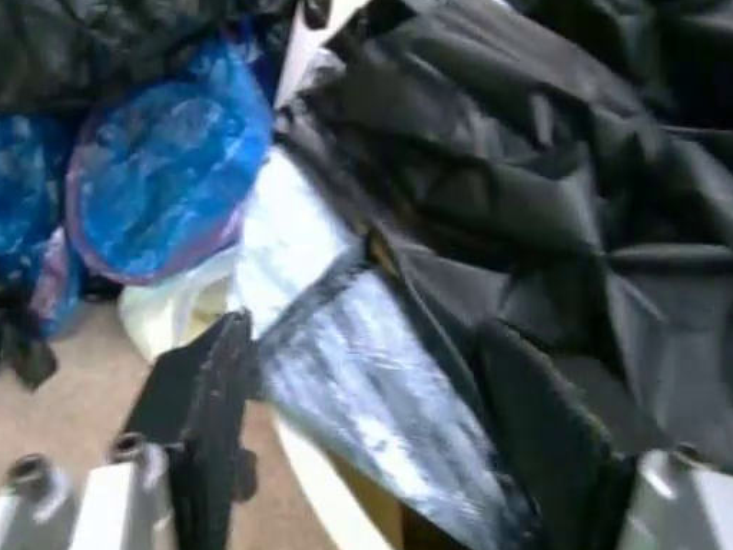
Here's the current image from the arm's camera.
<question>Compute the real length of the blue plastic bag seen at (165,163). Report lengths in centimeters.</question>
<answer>27.6cm</answer>
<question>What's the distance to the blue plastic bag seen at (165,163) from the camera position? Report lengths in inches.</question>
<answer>21.9in</answer>
